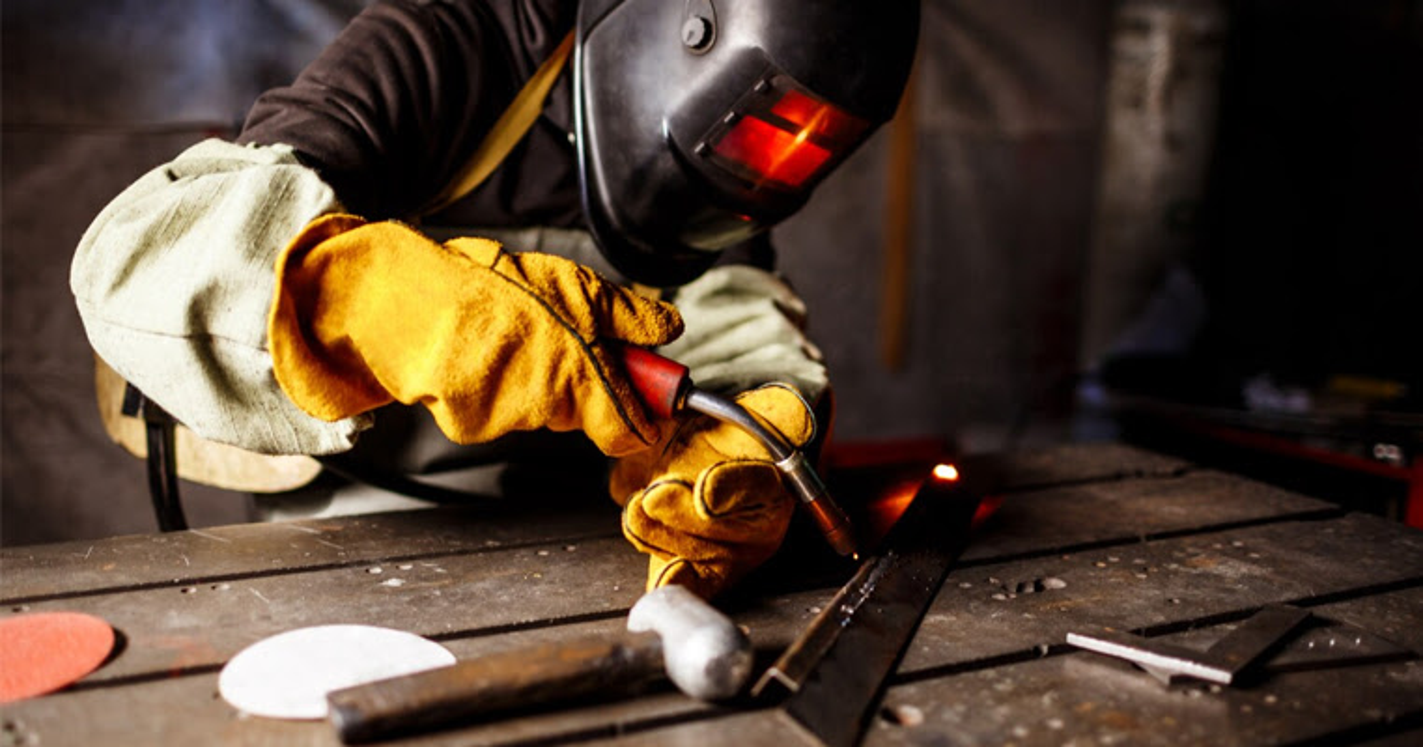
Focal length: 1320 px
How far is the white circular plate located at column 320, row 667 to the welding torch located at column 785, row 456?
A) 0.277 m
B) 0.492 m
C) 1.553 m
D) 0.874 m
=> A)
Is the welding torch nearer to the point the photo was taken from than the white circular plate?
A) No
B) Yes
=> A)
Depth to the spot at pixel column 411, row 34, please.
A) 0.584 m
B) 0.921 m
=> B)
